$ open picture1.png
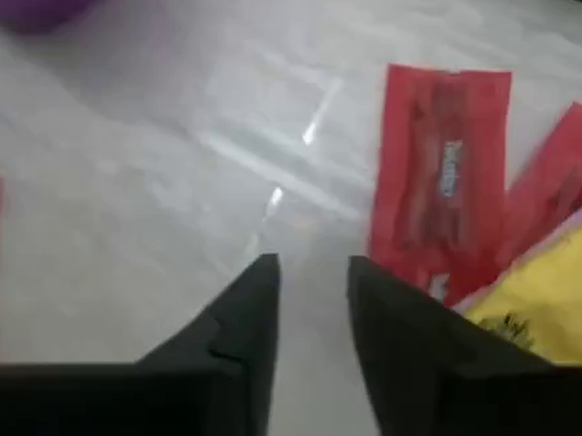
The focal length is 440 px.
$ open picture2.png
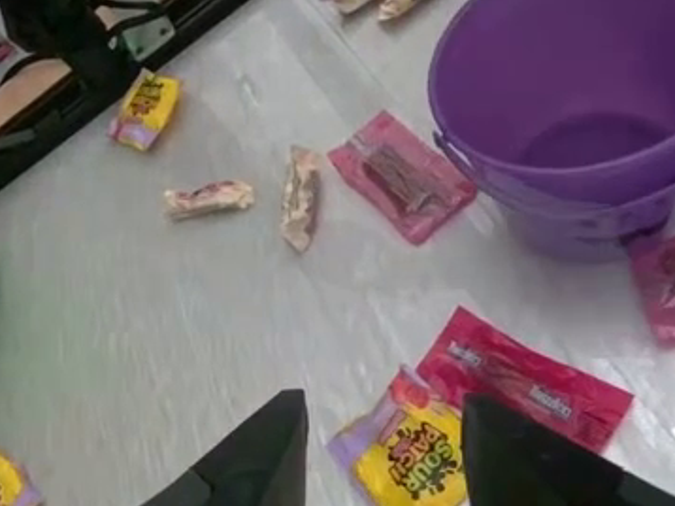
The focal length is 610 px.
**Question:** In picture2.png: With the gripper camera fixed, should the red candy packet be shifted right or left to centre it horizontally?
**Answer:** left

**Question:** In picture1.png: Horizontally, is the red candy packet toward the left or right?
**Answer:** right

